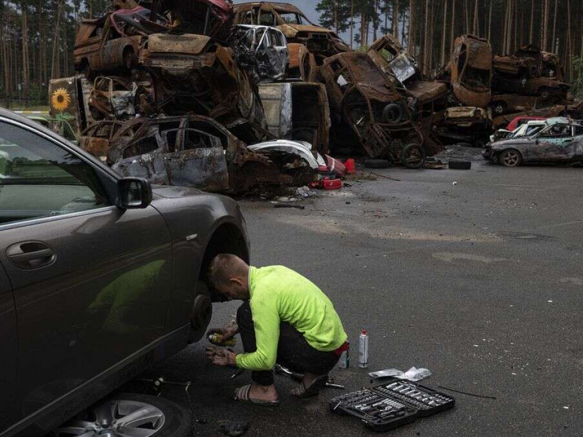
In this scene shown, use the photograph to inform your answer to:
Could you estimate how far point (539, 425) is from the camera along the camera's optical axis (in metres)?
3.70

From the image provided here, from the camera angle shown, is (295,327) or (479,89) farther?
(479,89)

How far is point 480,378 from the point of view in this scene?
4.36m

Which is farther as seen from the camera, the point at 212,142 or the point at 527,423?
the point at 212,142

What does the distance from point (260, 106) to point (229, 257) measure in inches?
479

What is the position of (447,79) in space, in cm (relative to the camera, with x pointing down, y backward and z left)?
(-668, -3206, -748)

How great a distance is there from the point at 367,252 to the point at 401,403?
4.63 metres

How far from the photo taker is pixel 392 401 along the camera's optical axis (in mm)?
3886

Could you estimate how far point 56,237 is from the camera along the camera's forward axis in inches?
108

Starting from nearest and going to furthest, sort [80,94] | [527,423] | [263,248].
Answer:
[527,423] → [263,248] → [80,94]

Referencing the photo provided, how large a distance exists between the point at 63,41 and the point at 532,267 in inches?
2796

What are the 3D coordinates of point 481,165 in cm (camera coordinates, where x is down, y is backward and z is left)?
(-188, -2362, -672)

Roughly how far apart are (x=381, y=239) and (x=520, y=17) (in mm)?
62054

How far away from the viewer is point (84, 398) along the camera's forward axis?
9.60 feet

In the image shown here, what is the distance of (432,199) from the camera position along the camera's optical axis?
1417cm

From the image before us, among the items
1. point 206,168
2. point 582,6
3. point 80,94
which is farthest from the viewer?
point 582,6

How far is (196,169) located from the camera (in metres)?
11.9

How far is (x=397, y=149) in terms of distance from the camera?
2158 cm

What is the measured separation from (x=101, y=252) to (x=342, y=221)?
8235 mm

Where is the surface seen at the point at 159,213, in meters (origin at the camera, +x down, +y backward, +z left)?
(-0.03, -3.58, 0.70)

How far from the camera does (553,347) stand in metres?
4.94

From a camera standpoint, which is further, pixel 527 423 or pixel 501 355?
pixel 501 355

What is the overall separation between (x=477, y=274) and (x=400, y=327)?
87.6 inches
